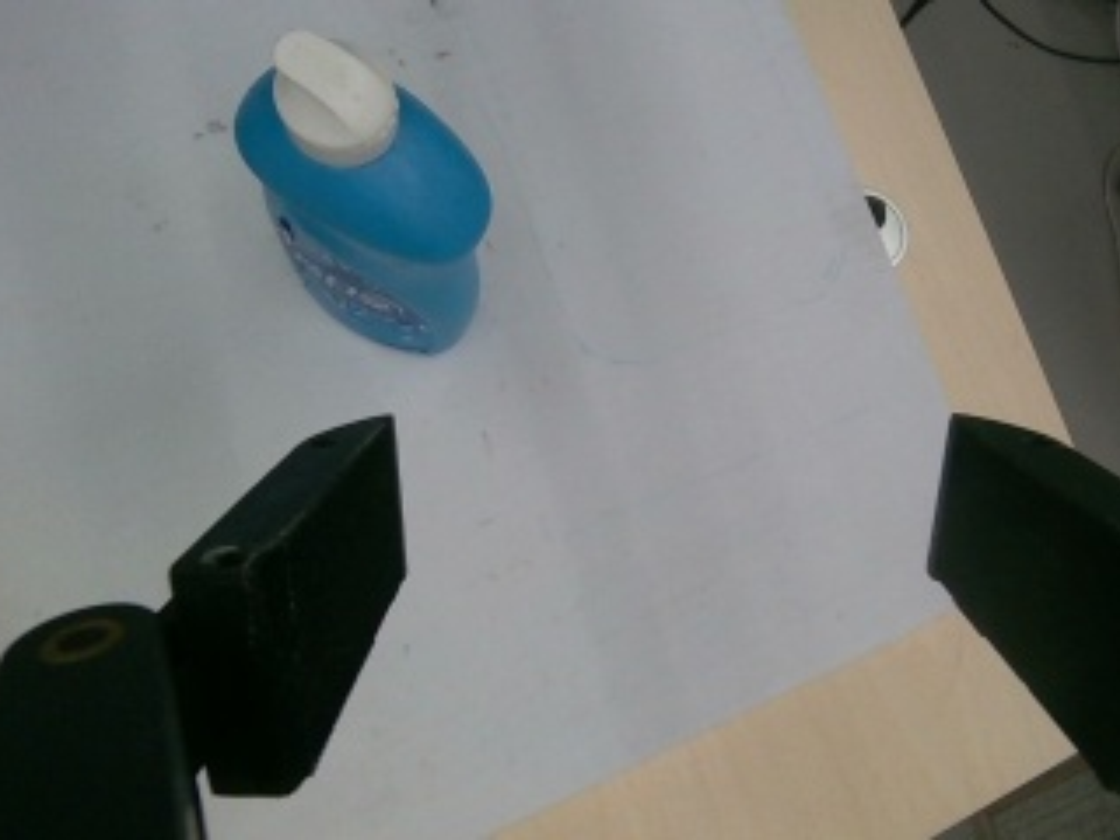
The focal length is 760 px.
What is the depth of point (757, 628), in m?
0.412
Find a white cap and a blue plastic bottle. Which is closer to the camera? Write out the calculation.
White cap: at (334, 96), depth ~ 20.4 cm
Blue plastic bottle: at (369, 173), depth ~ 22.9 cm
Depths: 20.4 < 22.9
Closer to the camera: white cap
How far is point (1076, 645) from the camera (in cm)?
7.8
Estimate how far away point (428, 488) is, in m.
0.386
